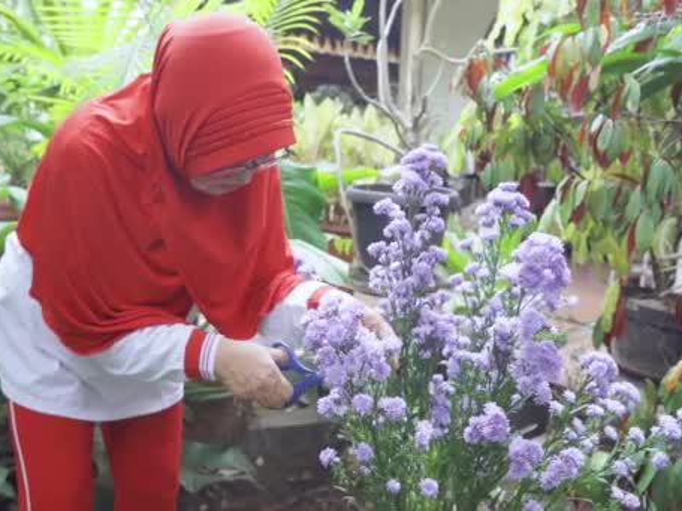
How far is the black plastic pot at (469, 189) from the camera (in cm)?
510.4
